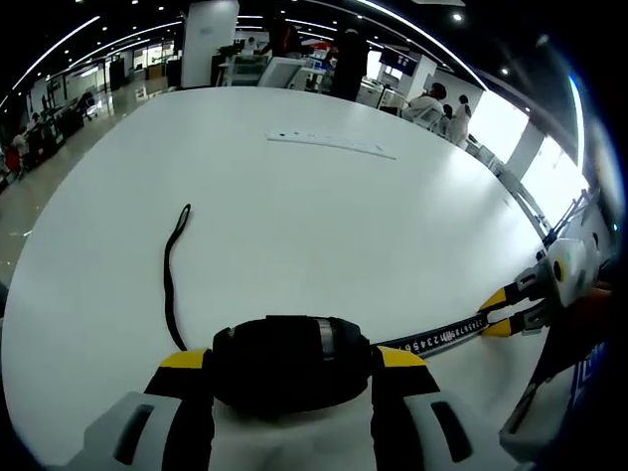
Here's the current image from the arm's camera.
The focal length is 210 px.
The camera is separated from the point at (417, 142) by 66 cm.
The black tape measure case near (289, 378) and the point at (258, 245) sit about 15 cm from each other.
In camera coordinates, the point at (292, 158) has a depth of 33 cm.
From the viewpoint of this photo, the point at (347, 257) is 22 cm away.
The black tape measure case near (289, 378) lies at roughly 7 cm from the camera.
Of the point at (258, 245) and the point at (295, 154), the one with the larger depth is the point at (295, 154).
